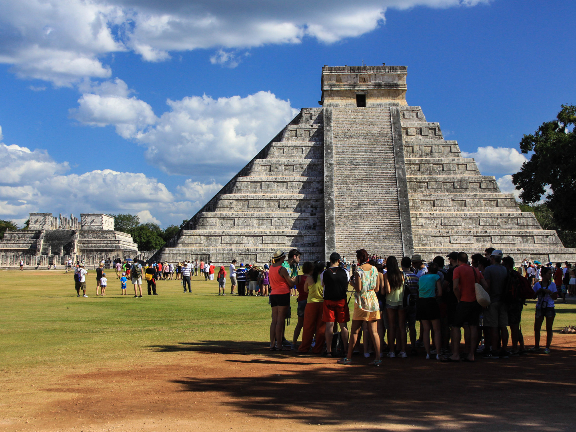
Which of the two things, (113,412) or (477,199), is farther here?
(477,199)

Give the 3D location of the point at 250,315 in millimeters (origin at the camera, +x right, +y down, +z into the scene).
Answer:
(-921, 2428, 12941)

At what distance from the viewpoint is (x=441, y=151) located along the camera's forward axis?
1414 inches

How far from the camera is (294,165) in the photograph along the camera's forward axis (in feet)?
119

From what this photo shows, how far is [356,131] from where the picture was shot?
3686cm

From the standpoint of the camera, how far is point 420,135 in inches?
1456

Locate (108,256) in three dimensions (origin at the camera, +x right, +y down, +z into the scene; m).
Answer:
(-16.93, 3.79, 50.26)

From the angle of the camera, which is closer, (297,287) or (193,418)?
(193,418)

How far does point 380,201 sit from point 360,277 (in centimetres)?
2535

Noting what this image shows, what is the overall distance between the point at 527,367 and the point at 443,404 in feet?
7.93

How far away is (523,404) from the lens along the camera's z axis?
5328 mm

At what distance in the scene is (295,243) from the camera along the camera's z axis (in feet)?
106

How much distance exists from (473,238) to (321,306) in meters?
25.3

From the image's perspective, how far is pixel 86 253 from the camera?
5181 cm

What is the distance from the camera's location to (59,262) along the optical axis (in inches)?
1950

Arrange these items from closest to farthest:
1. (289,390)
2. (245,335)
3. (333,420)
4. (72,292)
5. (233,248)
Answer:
(333,420)
(289,390)
(245,335)
(72,292)
(233,248)

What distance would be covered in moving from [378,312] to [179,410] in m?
3.19

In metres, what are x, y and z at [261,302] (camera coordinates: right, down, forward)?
(-0.83, 2.71, 16.66)

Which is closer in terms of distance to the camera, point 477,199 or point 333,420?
point 333,420

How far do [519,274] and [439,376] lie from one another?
2.30 meters

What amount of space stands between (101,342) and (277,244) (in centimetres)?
2369

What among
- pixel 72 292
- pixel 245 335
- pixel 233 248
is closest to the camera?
pixel 245 335

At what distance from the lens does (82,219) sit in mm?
55371
